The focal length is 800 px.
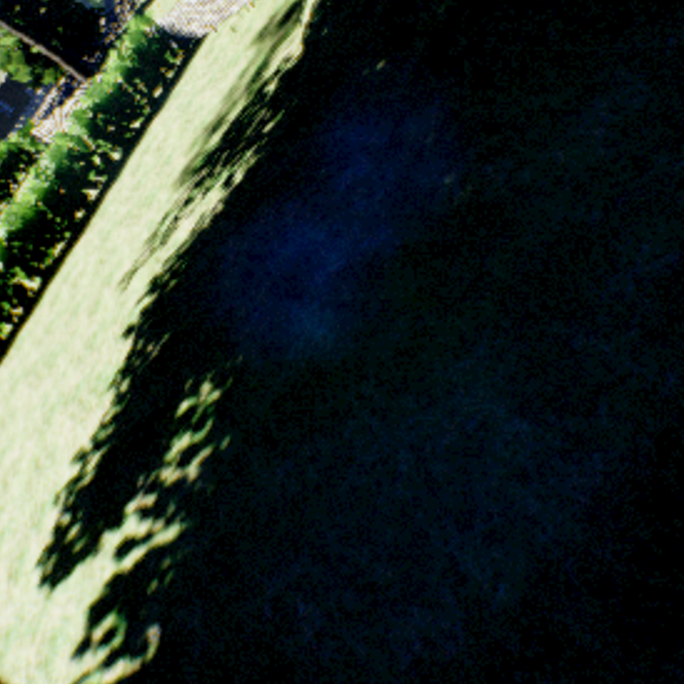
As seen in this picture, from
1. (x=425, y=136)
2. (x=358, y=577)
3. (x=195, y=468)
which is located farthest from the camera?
(x=195, y=468)

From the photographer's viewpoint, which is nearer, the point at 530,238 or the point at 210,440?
the point at 530,238

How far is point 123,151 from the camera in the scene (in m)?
22.9

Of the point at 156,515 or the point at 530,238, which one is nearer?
the point at 530,238

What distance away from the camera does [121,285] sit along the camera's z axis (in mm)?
15418

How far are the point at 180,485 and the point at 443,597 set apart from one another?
4265 millimetres

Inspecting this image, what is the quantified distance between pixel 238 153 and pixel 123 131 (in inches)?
410

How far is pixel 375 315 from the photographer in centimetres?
789

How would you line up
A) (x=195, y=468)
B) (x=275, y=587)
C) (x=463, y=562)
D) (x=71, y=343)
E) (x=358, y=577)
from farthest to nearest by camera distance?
(x=71, y=343) → (x=195, y=468) → (x=275, y=587) → (x=358, y=577) → (x=463, y=562)

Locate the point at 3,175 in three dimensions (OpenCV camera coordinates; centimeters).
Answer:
(-1978, -946, 4395)

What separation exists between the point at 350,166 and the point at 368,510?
4.81 m

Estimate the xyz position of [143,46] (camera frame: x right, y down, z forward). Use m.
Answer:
(-5.96, -8.92, 22.65)

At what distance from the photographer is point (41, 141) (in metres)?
42.2

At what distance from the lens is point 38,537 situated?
38.7 ft

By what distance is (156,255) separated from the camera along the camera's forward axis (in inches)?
576

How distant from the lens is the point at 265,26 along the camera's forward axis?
17473 millimetres

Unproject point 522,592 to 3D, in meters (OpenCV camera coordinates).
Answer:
(1.00, 1.38, 5.28)

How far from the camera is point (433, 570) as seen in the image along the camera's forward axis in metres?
5.88

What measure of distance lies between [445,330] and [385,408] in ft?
2.69

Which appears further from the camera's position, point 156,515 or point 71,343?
point 71,343

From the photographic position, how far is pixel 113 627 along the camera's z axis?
8814 millimetres

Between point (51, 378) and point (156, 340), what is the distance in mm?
4713

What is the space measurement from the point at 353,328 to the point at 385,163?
231 centimetres
